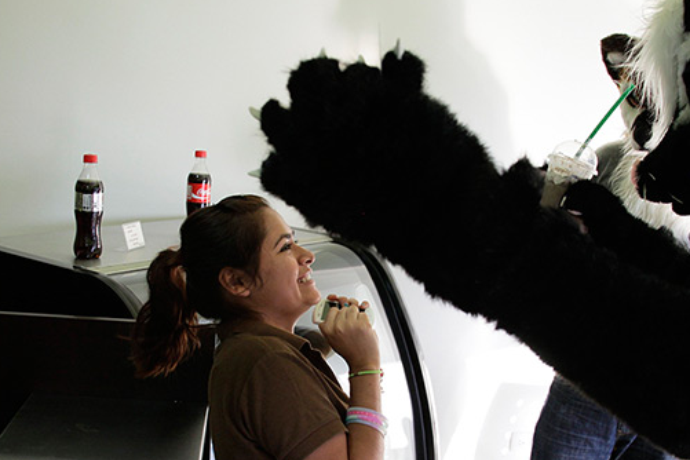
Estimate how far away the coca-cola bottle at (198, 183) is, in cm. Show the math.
Opposite edges: (198, 150), (198, 210)
Actual size ≈ 16.8 cm
Size in the image = 210 − 150 = 60 px
Focal length ≈ 700 px
Distance = focal length × actual size ÷ size in the image = 700 × 16.8 ÷ 60 = 196.0 cm
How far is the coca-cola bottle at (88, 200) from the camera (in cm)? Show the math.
Opposite edges: (89, 153), (88, 261)
Actual size ≈ 25.3 cm
Size in the image = √((89 − 88)² + (261 − 153)²) = 108 px
Distance = focal length × actual size ÷ size in the image = 700 × 25.3 ÷ 108 = 164.0 cm
